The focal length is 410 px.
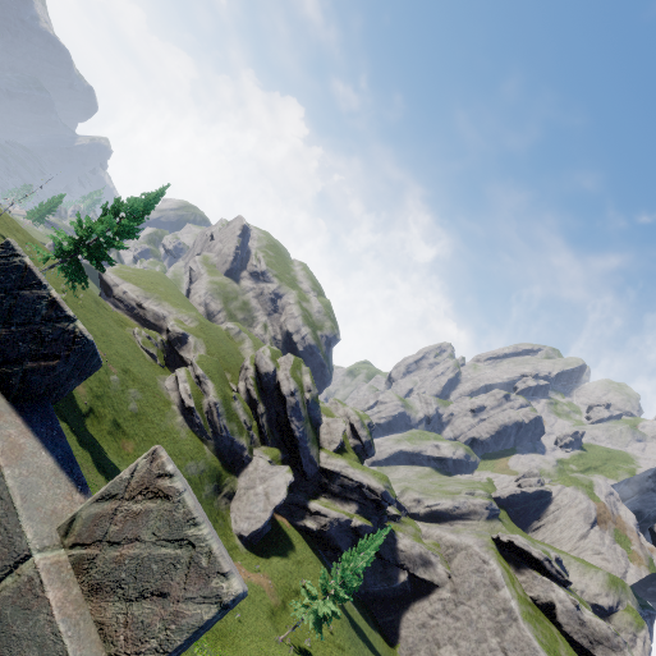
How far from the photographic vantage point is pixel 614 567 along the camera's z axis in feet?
236

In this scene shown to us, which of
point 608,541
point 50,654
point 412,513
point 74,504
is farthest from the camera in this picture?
point 608,541

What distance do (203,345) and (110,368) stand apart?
18.8 meters

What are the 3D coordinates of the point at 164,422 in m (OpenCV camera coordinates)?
(-18.45, 10.55, 45.40)

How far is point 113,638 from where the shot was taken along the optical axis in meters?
3.05

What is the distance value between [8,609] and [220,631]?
3827 centimetres

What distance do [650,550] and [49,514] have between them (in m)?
105

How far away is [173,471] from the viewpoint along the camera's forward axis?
11.2 feet

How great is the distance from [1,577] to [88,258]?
106ft

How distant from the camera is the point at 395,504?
6653cm

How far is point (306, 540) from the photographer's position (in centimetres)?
5584

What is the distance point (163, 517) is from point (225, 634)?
3868cm

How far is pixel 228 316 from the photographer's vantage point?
78365 mm

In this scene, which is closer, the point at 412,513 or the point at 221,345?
the point at 221,345

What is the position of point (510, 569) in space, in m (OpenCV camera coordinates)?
(25.03, 33.32, 59.37)

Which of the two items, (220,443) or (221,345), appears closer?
(220,443)

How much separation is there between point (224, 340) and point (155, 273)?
19.8 m

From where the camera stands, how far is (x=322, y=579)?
37.8 metres

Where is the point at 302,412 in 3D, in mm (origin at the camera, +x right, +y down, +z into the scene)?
(-3709, 11517, 56527)

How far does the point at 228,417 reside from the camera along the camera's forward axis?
171 feet

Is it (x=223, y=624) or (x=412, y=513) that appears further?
(x=412, y=513)

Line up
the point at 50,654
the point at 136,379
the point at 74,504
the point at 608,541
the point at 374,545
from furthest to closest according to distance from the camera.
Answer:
1. the point at 608,541
2. the point at 374,545
3. the point at 136,379
4. the point at 74,504
5. the point at 50,654

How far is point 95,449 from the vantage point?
30811 mm
